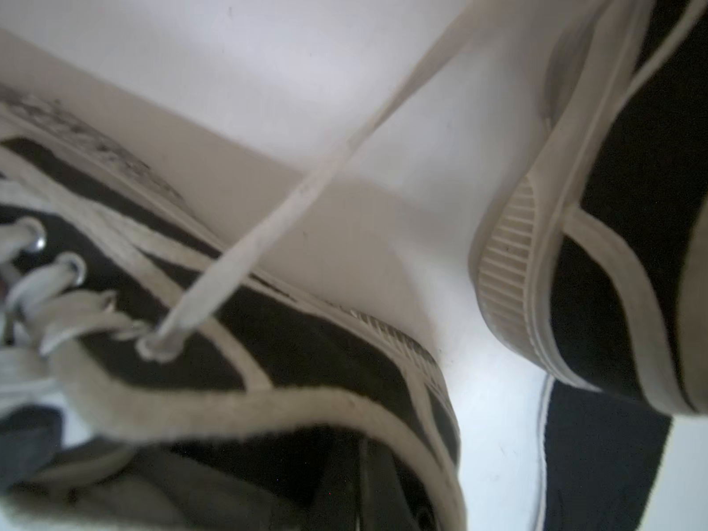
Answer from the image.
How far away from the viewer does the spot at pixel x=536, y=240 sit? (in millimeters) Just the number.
114
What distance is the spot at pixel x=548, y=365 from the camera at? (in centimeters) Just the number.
12.1
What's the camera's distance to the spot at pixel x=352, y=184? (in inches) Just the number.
5.2
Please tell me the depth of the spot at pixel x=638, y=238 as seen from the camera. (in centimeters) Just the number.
8.4
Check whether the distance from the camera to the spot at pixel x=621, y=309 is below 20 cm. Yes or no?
Yes.
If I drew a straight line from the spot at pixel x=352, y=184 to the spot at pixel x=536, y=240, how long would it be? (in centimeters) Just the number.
7.6
